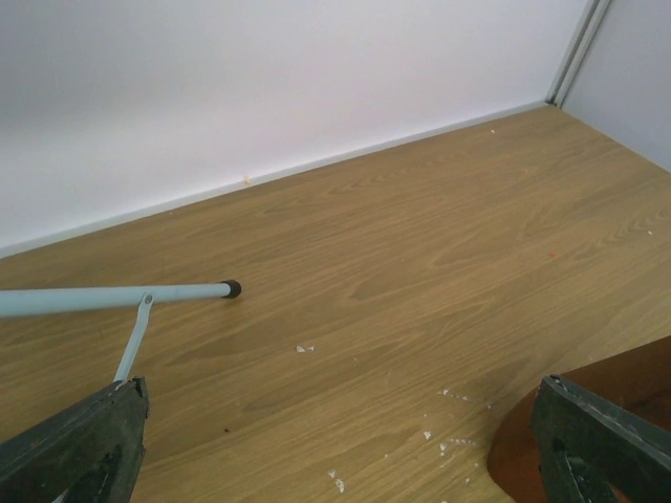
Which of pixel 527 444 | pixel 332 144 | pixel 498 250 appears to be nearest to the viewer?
pixel 527 444

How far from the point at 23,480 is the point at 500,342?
16.34 inches

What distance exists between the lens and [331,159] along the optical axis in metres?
0.616

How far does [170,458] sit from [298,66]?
1.478 ft

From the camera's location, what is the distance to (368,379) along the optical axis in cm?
37.9

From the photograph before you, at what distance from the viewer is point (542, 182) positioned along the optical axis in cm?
59.6

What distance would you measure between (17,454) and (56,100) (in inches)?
18.23

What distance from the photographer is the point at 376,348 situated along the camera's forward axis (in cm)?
40.2

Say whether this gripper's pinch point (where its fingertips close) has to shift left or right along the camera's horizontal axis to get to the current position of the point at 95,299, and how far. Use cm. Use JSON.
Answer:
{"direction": "left", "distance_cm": 14.0}

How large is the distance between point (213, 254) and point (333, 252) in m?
0.140

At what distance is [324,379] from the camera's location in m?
0.378

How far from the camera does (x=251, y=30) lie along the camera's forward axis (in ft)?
1.505

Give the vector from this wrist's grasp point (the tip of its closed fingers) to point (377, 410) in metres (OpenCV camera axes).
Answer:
(0.038, 0.102, 0.266)

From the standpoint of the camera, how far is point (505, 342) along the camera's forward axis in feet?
1.353

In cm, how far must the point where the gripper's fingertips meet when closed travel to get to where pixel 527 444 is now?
26.1

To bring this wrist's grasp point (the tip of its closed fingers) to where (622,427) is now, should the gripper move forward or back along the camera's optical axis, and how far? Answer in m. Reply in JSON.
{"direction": "back", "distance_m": 0.028}

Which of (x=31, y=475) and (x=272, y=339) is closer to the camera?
(x=31, y=475)

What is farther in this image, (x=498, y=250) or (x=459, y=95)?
(x=459, y=95)

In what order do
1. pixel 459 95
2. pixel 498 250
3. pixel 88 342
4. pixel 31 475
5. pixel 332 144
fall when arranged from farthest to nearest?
pixel 459 95 > pixel 332 144 > pixel 498 250 > pixel 88 342 > pixel 31 475

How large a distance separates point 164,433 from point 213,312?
0.123 metres

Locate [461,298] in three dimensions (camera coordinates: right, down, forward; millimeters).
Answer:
(139, 46, 448)

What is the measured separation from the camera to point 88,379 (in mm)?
368

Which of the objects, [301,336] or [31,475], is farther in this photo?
[301,336]

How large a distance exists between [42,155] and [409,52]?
48.0cm

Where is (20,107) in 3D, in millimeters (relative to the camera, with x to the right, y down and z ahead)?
(-311, -147, 403)

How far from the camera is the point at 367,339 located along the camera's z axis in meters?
0.409

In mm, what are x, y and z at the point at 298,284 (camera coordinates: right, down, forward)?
(-39, 31, 452)
